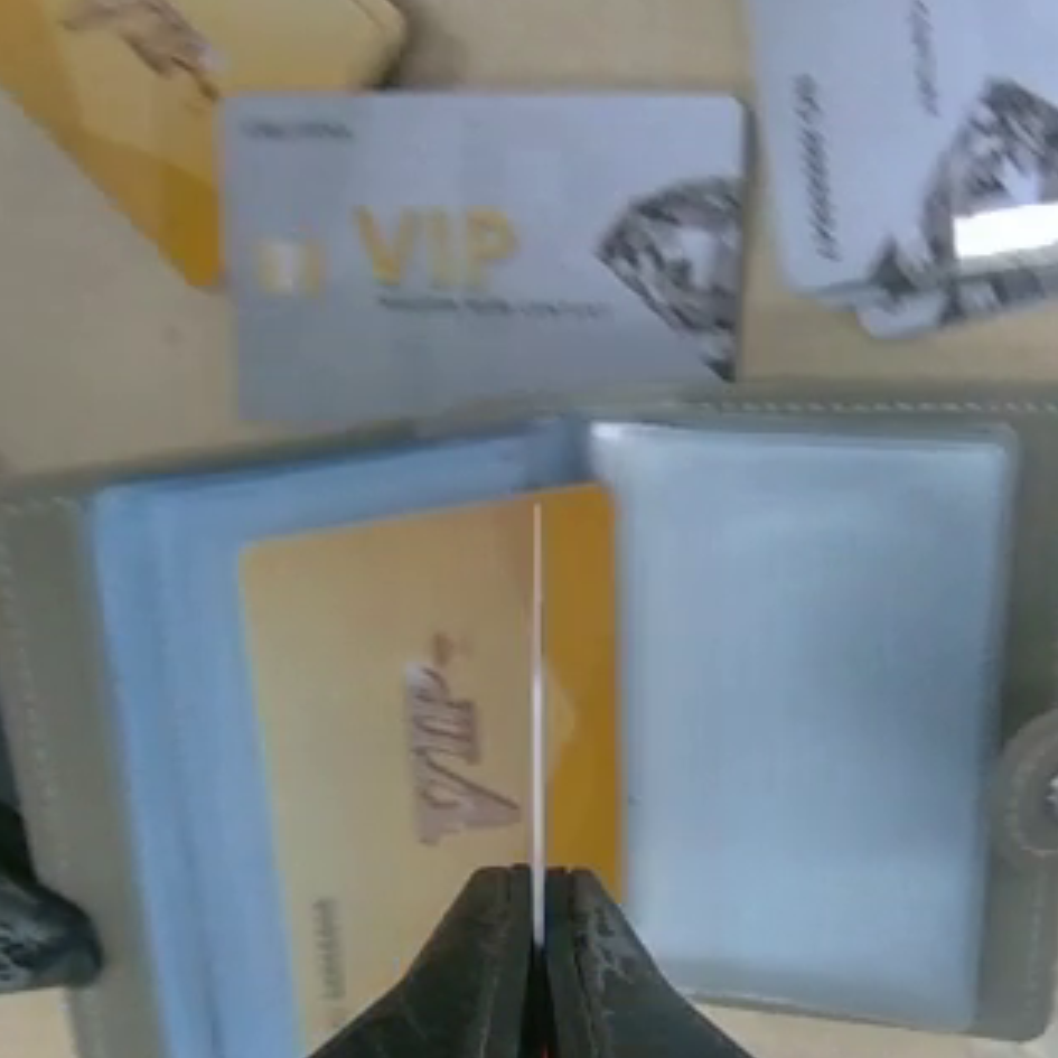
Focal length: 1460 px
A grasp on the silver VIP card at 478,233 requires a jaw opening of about 4.7 cm.
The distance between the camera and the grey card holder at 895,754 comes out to 21.2 cm.
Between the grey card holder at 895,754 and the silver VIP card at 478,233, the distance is 10.4 cm.
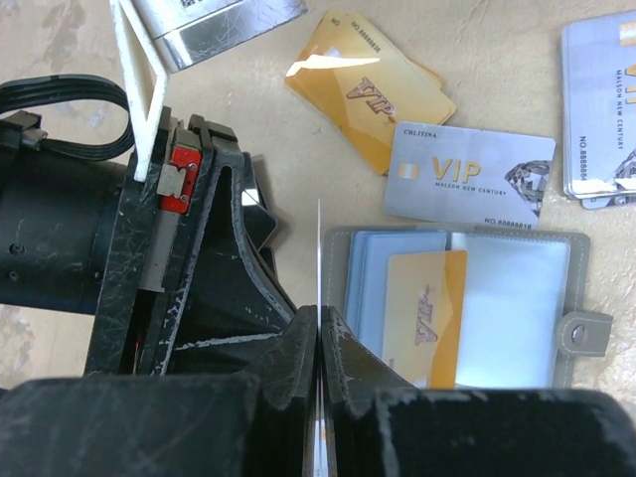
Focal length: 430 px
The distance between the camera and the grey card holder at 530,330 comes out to 24.3 cm.
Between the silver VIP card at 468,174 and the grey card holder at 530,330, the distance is 9.5 cm.
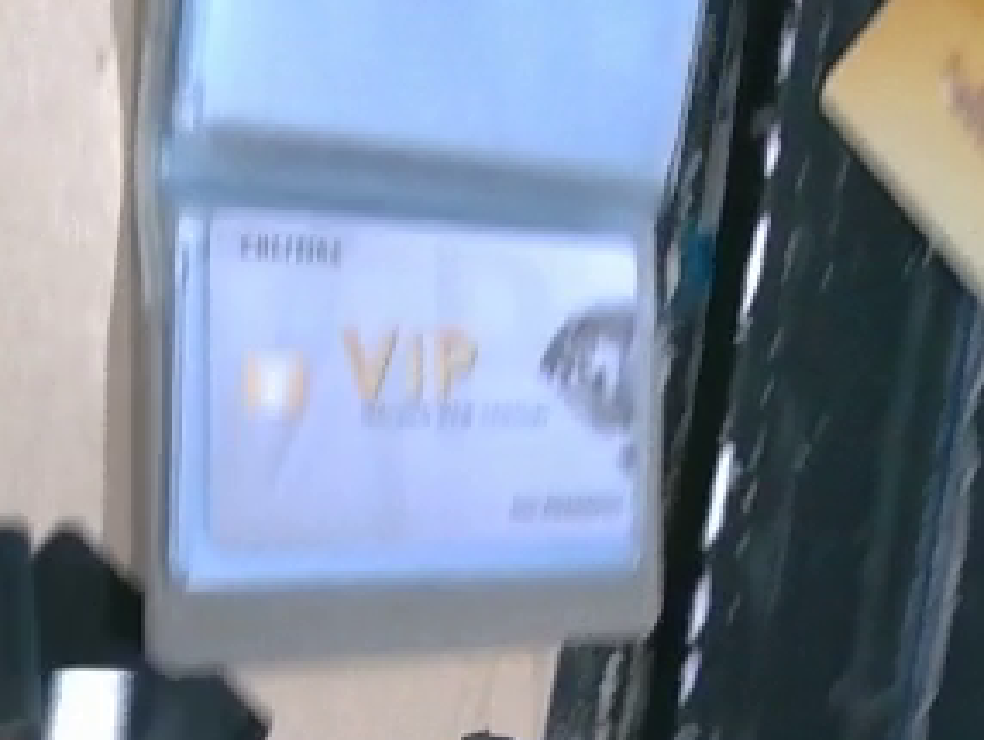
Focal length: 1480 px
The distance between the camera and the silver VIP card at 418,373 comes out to 26.4 cm.
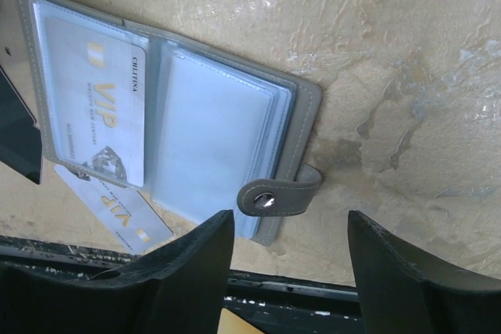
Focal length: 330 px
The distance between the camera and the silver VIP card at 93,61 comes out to 16.3 cm.
